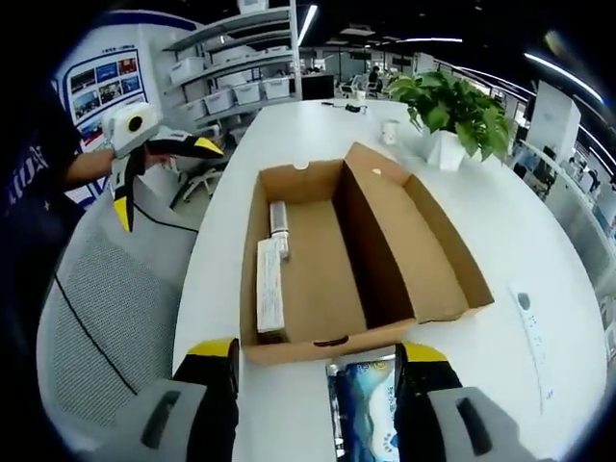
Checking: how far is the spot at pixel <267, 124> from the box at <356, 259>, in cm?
86.0 centimeters
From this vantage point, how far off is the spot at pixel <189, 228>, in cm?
35.5 centimeters
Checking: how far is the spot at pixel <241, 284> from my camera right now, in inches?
7.2 inches
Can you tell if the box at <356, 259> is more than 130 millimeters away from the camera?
yes
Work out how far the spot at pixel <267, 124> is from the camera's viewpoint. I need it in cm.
82.4 centimeters
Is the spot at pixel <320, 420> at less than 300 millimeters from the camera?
yes
